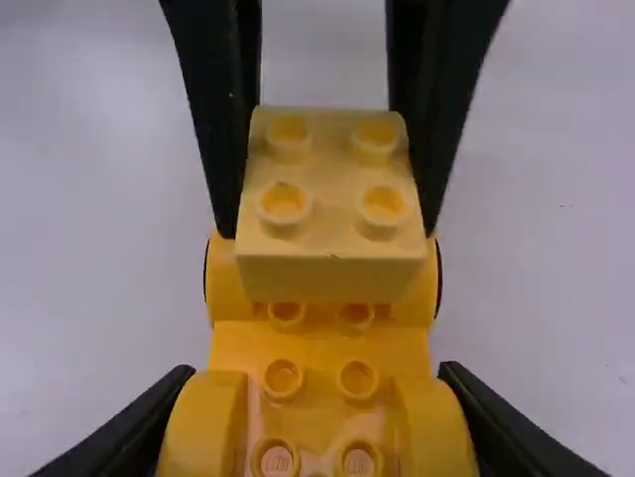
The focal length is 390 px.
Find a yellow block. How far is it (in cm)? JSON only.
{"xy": [331, 224], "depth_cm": 6.8}
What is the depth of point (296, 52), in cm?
21.3
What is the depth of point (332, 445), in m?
0.078
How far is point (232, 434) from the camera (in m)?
0.071
